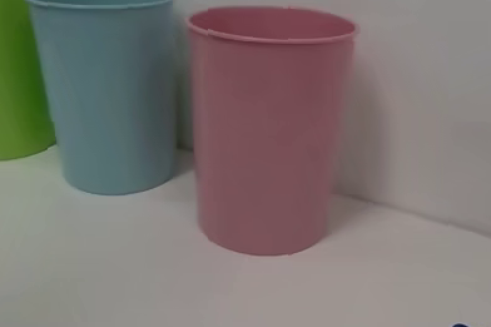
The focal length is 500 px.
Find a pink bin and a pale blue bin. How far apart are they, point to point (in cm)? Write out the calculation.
Pink bin: pixel (267, 105), depth ≈ 43.2 cm
Pale blue bin: pixel (108, 72), depth ≈ 54.0 cm
Gap in the image plane ≈ 18.4 cm
Depth gap = 54.0 - 43.2 = 10.8 cm
Distance = sqrt(gap in the image plane^2 + depth gap^2) = sqrt(18.4^2 + 10.8^2) = 21.3 cm
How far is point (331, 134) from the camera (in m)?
0.481
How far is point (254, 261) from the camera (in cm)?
51.2
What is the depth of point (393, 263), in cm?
52.0
